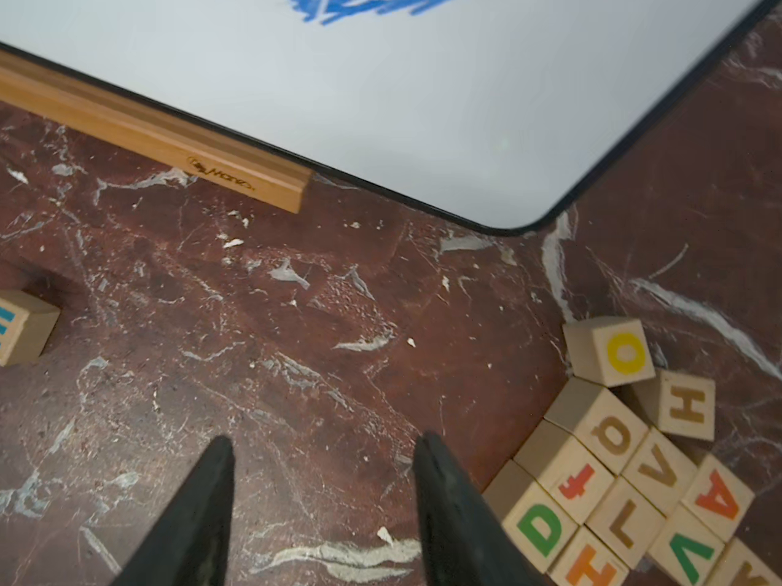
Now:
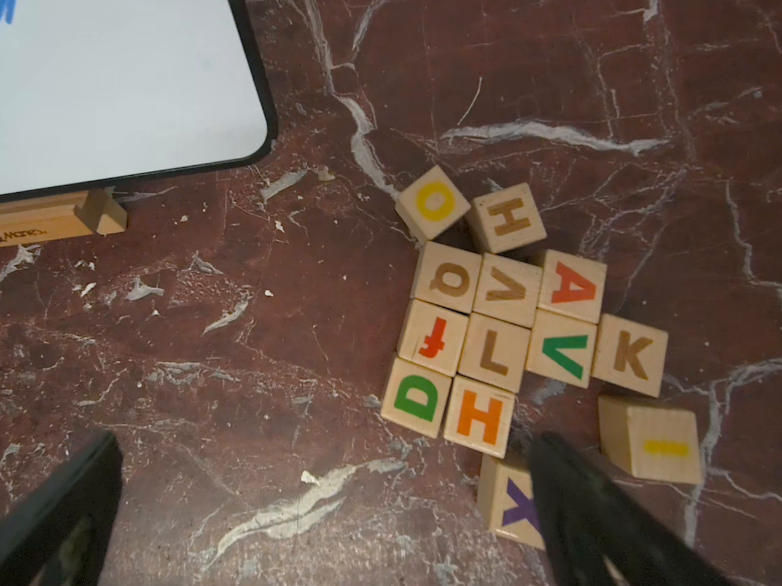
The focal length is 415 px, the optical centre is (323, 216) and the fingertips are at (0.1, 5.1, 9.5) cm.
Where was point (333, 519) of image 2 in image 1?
[394, 584]
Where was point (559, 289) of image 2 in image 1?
[706, 494]
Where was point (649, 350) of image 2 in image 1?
out of view
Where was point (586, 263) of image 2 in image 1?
[738, 484]
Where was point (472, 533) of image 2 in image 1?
out of view
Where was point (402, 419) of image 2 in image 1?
[518, 540]
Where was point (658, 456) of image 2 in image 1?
out of view
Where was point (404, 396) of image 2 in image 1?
[530, 520]
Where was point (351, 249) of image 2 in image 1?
[505, 341]
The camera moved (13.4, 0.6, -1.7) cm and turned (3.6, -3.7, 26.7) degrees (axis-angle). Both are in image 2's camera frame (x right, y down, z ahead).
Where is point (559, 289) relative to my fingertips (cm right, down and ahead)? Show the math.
Match in image 1: (706, 494)
Lens distortion: small
Without the rotation = (706, 494) rotated by (-3.6, 3.7, -26.7) degrees = (875, 320)
Disparity in x = 875 - 559 = 316 px
Pixels from centre = 875 - 323 = 552 px
Depth = (focal length · move right - pixels from centre · move ahead) / disparity = (415 · 13.4 - 552 · (-1.7)) / 316 = (5561 - (-938.4)) / 316 = 6499.4 / 316 = 20.6 cm
Right of the camera ≈ 11.7 cm
Down from the camera ≈ 3.4 cm
From the fingertips = (right, down, depth) - fingertips = (11.7, 3.4, 20.6) - (0.1, 5.1, 9.5) = (11.6, -1.7, 11.1) cm
Between the fingers? no
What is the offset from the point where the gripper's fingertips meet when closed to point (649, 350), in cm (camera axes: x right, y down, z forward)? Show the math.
Match in image 1: out of view, so can't triangulate
Depth ≈ 20.2 cm
Right of the camera ≈ 15.9 cm
Down from the camera ≈ 6.1 cm
From the fingertips = (right, down, depth) - fingertips = (15.9, 6.1, 20.2) - (0.1, 5.1, 9.5) = (15.8, 1.0, 10.7) cm
Between the fingers? no
